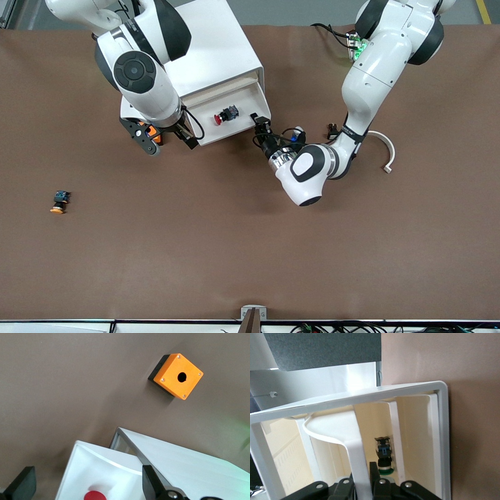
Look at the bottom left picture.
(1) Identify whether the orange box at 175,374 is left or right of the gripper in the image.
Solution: right
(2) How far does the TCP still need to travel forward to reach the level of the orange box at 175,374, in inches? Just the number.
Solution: 9.1
